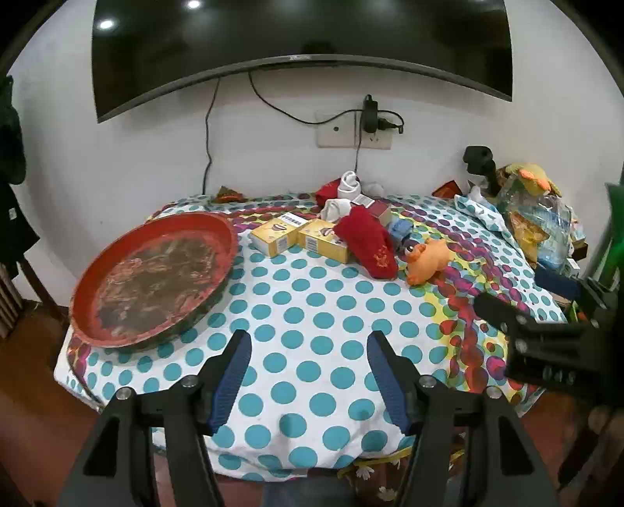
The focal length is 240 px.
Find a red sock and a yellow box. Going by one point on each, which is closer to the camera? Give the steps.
Red sock: at (367, 238), depth ≈ 31.0 cm
Yellow box: at (273, 236), depth ≈ 36.8 cm
Depths: 31.0 < 36.8
Answer: red sock
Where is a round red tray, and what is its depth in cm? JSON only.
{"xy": [146, 288], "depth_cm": 33.1}
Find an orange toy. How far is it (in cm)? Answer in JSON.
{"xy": [429, 257], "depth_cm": 29.2}
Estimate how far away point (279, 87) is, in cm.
40.5
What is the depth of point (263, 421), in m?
0.186
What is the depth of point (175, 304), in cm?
30.2
